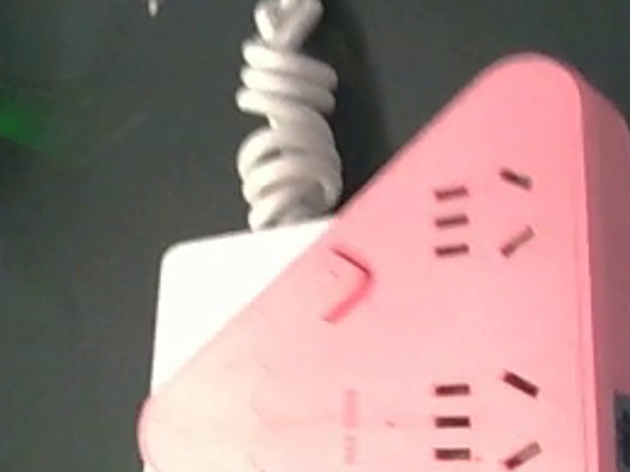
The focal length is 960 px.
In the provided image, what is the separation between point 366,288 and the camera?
0.212 meters

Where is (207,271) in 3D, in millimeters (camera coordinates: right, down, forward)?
(-32, 11, 284)

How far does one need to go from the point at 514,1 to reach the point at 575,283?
0.123m

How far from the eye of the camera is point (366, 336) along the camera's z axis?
0.685 feet

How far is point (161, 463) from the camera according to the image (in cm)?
23.4

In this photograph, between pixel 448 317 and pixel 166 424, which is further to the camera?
pixel 166 424

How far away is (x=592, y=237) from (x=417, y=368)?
4.3 centimetres

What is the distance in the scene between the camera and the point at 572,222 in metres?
0.190

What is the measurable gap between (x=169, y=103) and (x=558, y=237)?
204 millimetres

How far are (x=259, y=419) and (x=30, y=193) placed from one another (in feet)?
0.717

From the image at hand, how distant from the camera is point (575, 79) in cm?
19.7

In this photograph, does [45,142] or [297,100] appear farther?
[45,142]

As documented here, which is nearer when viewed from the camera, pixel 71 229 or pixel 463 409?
pixel 463 409

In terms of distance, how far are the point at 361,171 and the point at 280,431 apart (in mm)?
107

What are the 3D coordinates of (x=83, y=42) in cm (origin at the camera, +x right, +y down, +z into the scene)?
(-10.0, -8.3, 40.4)

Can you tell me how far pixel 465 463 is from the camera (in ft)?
0.618

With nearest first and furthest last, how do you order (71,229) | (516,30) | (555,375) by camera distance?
(555,375)
(516,30)
(71,229)

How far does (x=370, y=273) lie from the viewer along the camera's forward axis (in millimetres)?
212

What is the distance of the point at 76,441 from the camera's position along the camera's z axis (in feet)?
1.116

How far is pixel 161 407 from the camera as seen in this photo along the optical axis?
0.238 m

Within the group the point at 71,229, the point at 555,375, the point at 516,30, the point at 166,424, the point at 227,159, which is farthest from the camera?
the point at 71,229

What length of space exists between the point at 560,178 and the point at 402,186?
1.39 inches

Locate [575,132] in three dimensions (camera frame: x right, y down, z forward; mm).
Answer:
(50, -20, 194)
